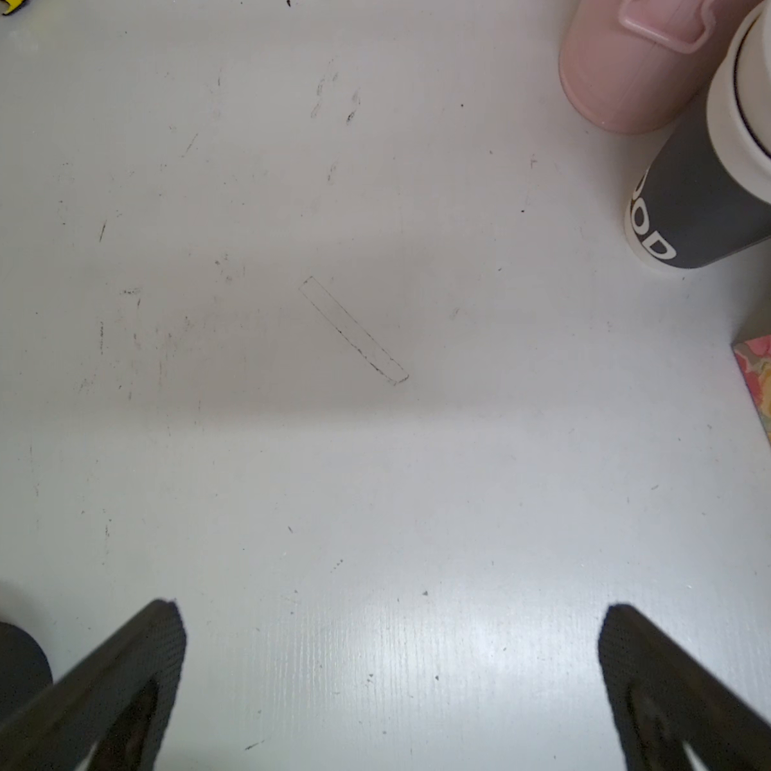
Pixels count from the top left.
For the TCP to aim directly at the pink tumbler, the required in-plane correction is fourteen centimetres right and thirteen centimetres up.
Looking down the gripper's axis, the fingertips are behind the pink tumbler by twenty-two centimetres.
